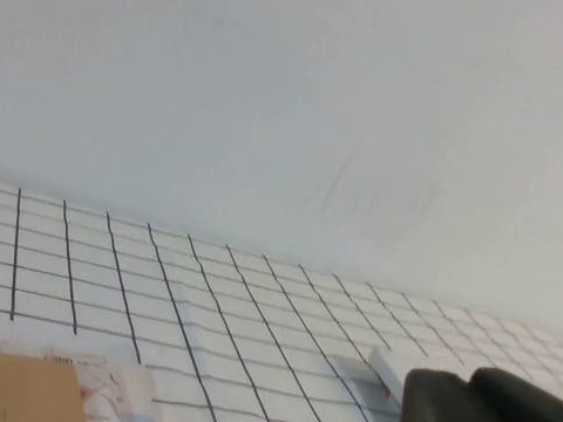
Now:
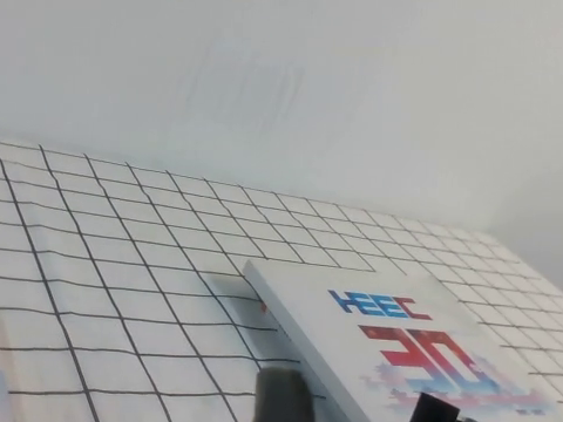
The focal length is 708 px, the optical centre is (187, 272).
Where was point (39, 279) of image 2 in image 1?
[184, 346]
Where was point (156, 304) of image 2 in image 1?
[285, 378]
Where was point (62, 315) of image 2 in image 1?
[203, 378]
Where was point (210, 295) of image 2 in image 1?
[335, 377]
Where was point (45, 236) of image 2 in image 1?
[190, 311]
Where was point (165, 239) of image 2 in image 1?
[296, 324]
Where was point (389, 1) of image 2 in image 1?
[523, 120]
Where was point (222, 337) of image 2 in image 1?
[346, 414]
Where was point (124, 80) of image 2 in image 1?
[267, 181]
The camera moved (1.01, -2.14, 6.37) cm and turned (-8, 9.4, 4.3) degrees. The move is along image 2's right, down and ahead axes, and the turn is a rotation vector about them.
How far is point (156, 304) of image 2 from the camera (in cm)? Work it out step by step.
Match in image 1: (285, 378)
Lens distortion: small
Without the rotation = (285, 378) rotated by (8, -9.4, -4.3) degrees = (172, 275)
Shift in y = 275 - 304 = -29 px
Pixels from centre = 275 - 272 = 3 px
Depth = (focal length * move down - pixels from centre * move ahead) / shift = (708 * (-2.14) - 3 * 6.37) / (-29) = (-1515.12 - 19.11) / (-29) = -1534.23 / (-29) = 52.9 cm
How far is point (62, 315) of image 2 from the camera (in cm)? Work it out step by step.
Match in image 1: (203, 378)
Lens distortion: small
Without the rotation = (203, 378) rotated by (8, -9.4, -4.3) degrees = (91, 282)
Shift in y = 282 - 315 = -33 px
Pixels from centre = 282 - 272 = 10 px
Depth = (focal length * move down - pixels from centre * move ahead) / shift = (708 * (-2.14) - 10 * 6.37) / (-33) = (-1515.12 - 63.7) / (-33) = -1578.82 / (-33) = 47.8 cm
